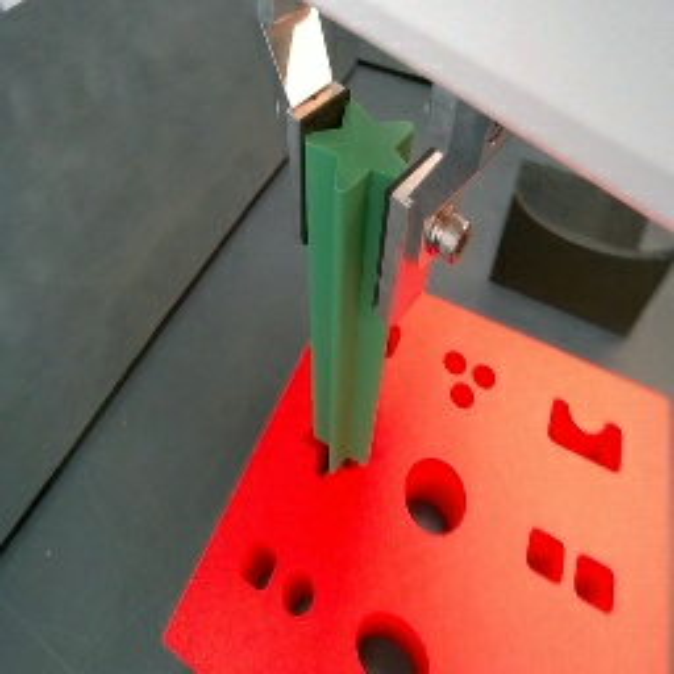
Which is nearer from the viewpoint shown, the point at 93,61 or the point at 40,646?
the point at 40,646

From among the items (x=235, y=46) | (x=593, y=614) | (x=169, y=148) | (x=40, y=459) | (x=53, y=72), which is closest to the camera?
(x=593, y=614)

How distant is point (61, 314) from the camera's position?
0.316 meters

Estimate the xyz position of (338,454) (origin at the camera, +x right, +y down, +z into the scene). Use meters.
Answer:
(0.005, 0.046, 0.220)

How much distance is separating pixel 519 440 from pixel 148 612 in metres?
0.247

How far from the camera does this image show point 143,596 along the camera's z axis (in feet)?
0.869

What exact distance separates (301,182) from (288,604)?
177 millimetres

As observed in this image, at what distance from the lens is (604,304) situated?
335mm

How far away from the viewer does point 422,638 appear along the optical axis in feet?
0.669

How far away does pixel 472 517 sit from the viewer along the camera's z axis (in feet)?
0.759

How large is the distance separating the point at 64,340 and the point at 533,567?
0.348 meters

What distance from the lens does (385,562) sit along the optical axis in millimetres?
222

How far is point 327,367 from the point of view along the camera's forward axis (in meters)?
0.184

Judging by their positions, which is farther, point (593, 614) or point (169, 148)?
point (169, 148)

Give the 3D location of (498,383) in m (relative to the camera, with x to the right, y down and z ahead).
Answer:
(0.112, 0.021, 0.271)

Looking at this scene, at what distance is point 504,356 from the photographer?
0.280 metres

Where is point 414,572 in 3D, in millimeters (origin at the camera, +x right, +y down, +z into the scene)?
(46, 93, 219)

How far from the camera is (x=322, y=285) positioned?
0.514 feet

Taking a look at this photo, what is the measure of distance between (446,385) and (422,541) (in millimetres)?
80

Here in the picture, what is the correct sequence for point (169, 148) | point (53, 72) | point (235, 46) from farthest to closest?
point (235, 46)
point (169, 148)
point (53, 72)

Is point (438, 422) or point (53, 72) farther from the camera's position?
point (53, 72)

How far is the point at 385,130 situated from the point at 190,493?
0.791 feet
